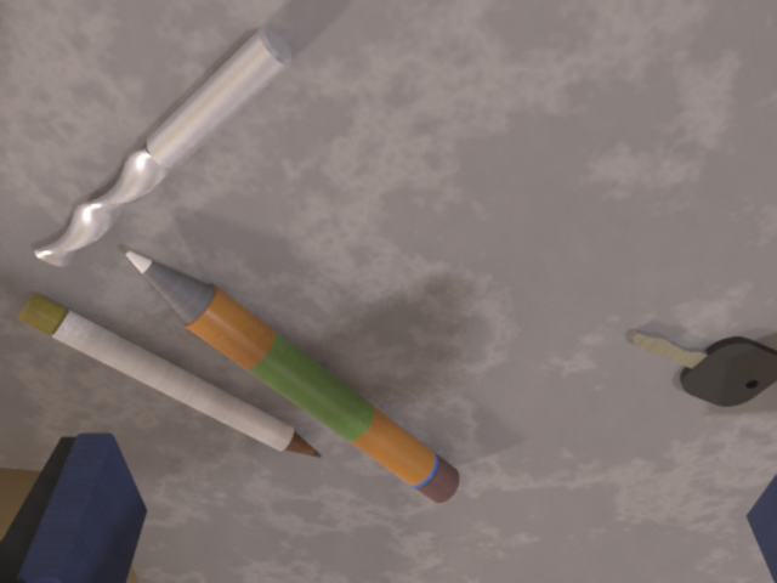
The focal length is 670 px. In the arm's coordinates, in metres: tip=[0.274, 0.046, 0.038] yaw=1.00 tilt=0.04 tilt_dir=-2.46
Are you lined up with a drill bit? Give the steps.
Drill bit: at (177, 139)
Spot straight below the gripper: (443, 209)
Gap right in the picture ≈ -0.062 m
Gap up in the picture ≈ 0.023 m
Picture right, in the arm's axes = (cos(yaw), sin(yaw)) = (cos(1.00), sin(1.00)) = (0.540, 0.841)
Picture up, in the arm's axes = (-sin(yaw), cos(yaw)) = (-0.841, 0.540)
Move = gap right × picture right + gap up × picture up = -0.062 × (0.540, 0.841) + 0.023 × (-0.841, 0.540) = (-0.053, -0.040) m
Target = tip + move = (0.274, 0.046) + (-0.053, -0.040) = (0.221, 0.006) m
Length of the move = √((-0.053)² + (-0.040)²) = 0.066 m
Lined up (within 0.02 m)? 0.066 ≥ 0.02, so no
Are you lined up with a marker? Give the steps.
Marker: at (300, 379)
Spot straight below the gripper: (443, 209)
Gap right in the picture ≈ -0.040 m
Gap up in the picture ≈ -0.055 m
Picture right, in the arm's axes = (cos(yaw), sin(yaw)) = (cos(1.00), sin(1.00)) = (0.540, 0.841)
Picture up, in the arm's axes = (-sin(yaw), cos(yaw)) = (-0.841, 0.540)
Move = gap right × picture right + gap up × picture up = -0.040 × (0.540, 0.841) + (-0.055) × (-0.841, 0.540) = (0.025, -0.063) m
Target = tip + move = (0.274, 0.046) + (0.025, -0.063) = (0.299, -0.017) m
Length of the move = √(0.025² + (-0.063)²) = 0.068 m
Lined up (within 0.02 m)? 0.068 ≥ 0.02, so no
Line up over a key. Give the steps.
Key: at (718, 367)
Spot straight below the gripper: (443, 209)
Gap right in the picture ≈ 0.088 m
Gap up in the picture ≈ -0.053 m
Picture right, in the arm's axes = (cos(yaw), sin(yaw)) = (cos(1.00), sin(1.00)) = (0.540, 0.841)
Picture up, in the arm's axes = (-sin(yaw), cos(yaw)) = (-0.841, 0.540)
Move = gap right × picture right + gap up × picture up = 0.088 × (0.540, 0.841) + (-0.053) × (-0.841, 0.540) = (0.092, 0.045) m
Target = tip + move = (0.274, 0.046) + (0.092, 0.045) = (0.366, 0.091) m
Length of the move = √(0.092² + 0.045²) = 0.102 m
Already lined up (within 0.02 m)? 0.102 ≥ 0.02, so no
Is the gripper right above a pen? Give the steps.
Pen: at (160, 374)
Spot straight below the gripper: (443, 209)
Gap right in the picture ≈ -0.085 m
Gap up in the picture ≈ -0.060 m
Picture right, in the arm's axes = (cos(yaw), sin(yaw)) = (cos(1.00), sin(1.00)) = (0.540, 0.841)
Picture up, in the arm's axes = (-sin(yaw), cos(yaw)) = (-0.841, 0.540)
Move = gap right × picture right + gap up × picture up = -0.085 × (0.540, 0.841) + (-0.060) × (-0.841, 0.540) = (0.005, -0.104) m
Target = tip + move = (0.274, 0.046) + (0.005, -0.104) = (0.279, -0.058) m
Length of the move = √(0.005² + (-0.104)²) = 0.104 m
Lined up (within 0.02 m)? 0.104 ≥ 0.02, so no
